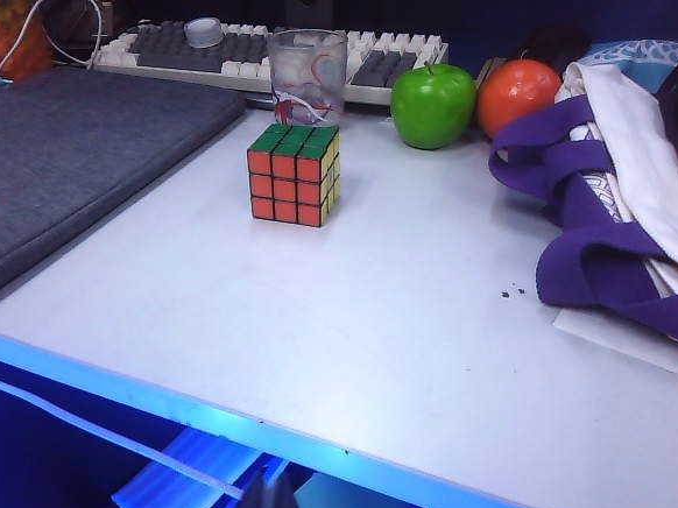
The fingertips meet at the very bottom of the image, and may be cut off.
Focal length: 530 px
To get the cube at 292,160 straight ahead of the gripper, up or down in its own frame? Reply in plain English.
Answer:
For pointing at the cube at 292,160, the required vertical shift in gripper coordinates is down.
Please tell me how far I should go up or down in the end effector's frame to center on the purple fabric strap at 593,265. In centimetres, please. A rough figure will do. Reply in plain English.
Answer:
The up/down offset of the purple fabric strap at 593,265 from the tool axis, in the gripper's frame, is 7 centimetres down.
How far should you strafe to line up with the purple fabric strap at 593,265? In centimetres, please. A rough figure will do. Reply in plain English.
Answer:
The side-to-side move that centers the gripper on the purple fabric strap at 593,265 is 16 centimetres to the right.
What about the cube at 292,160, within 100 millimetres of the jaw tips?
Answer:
no
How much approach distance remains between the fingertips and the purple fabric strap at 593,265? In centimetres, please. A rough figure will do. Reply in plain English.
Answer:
The along-axis distance from the fingertips to the purple fabric strap at 593,265 works out to 21 centimetres.
